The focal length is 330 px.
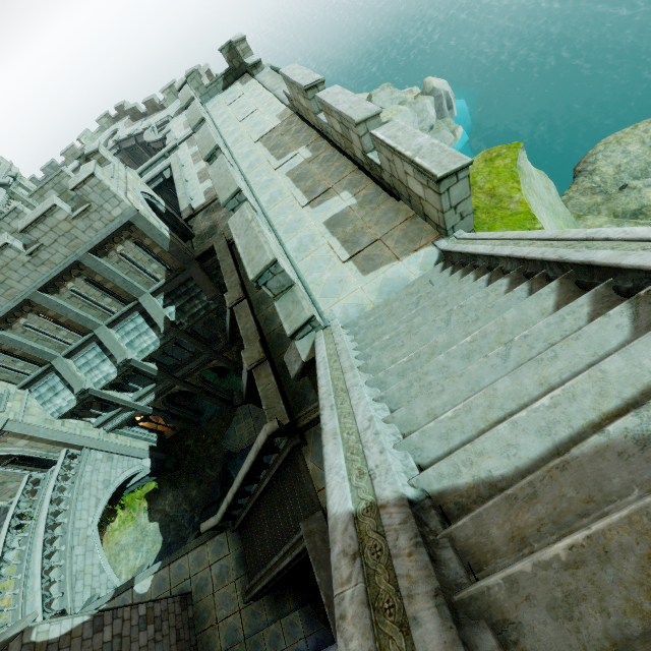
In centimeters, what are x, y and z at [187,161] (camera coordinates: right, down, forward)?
(-1166, -1390, 2755)

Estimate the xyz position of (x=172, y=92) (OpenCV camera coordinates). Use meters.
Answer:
(-17.52, -26.72, 37.25)

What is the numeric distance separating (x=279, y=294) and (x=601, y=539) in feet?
18.5

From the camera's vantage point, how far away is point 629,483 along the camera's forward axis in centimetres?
155

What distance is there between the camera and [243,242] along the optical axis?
21.4ft

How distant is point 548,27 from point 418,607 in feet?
272

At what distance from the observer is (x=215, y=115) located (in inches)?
595

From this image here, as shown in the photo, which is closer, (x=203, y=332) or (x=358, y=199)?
(x=358, y=199)

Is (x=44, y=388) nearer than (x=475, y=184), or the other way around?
(x=475, y=184)

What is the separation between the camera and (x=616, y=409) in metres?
1.89

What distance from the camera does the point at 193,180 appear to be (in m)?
25.0

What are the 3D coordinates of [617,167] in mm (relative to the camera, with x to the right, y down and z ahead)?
(9342, -5053, 10398)

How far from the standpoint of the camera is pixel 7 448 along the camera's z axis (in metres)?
18.3

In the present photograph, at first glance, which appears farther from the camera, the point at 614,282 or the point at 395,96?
the point at 395,96

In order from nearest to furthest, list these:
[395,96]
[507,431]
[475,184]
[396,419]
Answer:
1. [507,431]
2. [396,419]
3. [475,184]
4. [395,96]

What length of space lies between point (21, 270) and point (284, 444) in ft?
47.3

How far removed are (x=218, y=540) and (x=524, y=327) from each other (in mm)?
16166

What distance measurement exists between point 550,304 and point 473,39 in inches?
3127

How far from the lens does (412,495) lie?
2.06 meters

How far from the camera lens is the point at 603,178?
410 inches

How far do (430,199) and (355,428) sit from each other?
446 centimetres

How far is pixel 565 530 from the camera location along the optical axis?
5.15 ft

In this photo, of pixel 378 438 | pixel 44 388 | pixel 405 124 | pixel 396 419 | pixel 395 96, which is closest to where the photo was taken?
pixel 378 438
